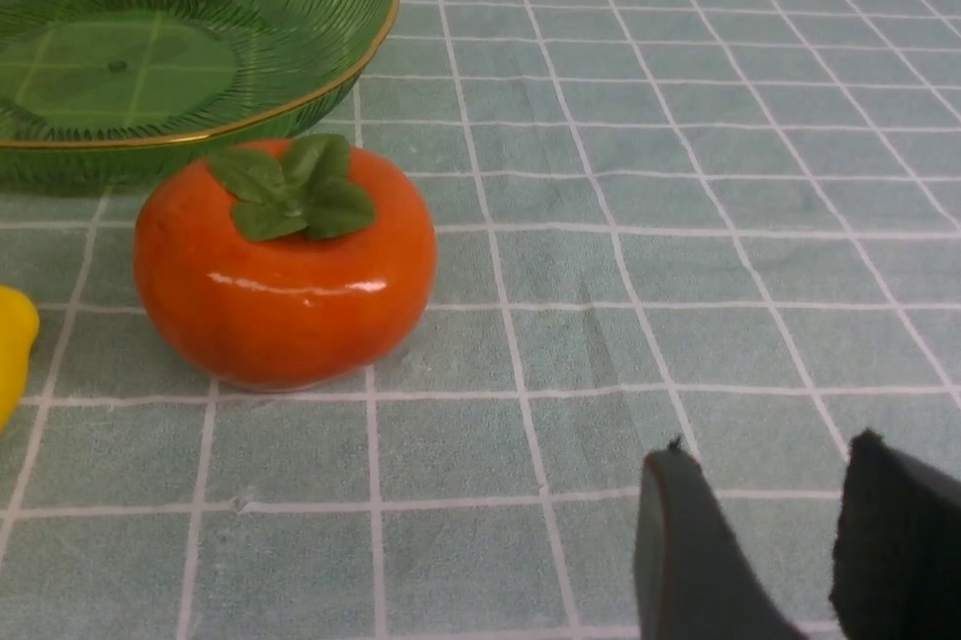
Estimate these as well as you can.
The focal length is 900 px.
Input: How much is the width of the persimmon near x=287, y=247?
Output: 8.6 centimeters
